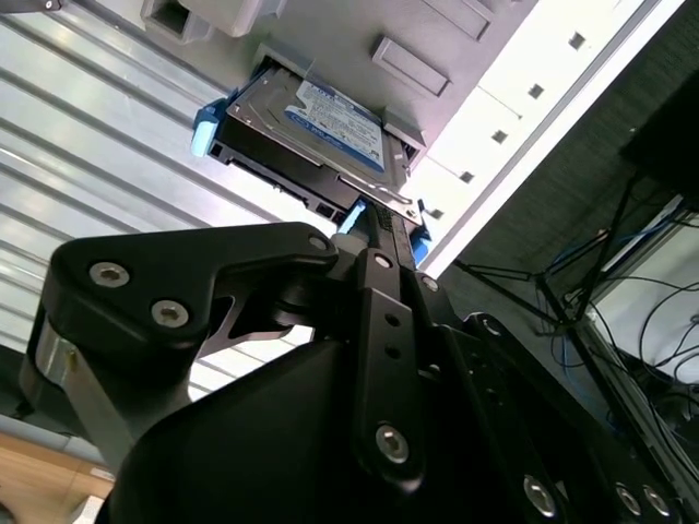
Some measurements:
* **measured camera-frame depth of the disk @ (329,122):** 0.238 meters.
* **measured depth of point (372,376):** 0.076 meters.
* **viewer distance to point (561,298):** 1.369 meters.
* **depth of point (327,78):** 0.306 meters.
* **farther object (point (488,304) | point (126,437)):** Point (488,304).
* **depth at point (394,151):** 0.268 meters.
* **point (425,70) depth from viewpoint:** 0.295 meters.
